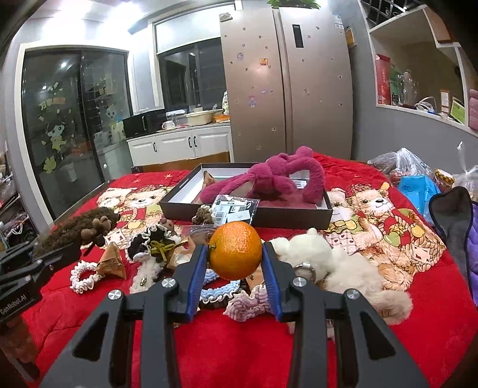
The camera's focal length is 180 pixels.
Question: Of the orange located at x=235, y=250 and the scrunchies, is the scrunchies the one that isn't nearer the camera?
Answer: yes

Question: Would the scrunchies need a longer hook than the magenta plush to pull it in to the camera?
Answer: no

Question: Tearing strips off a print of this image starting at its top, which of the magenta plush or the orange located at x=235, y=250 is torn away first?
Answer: the magenta plush

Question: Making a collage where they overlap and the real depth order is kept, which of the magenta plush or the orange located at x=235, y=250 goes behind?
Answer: the magenta plush

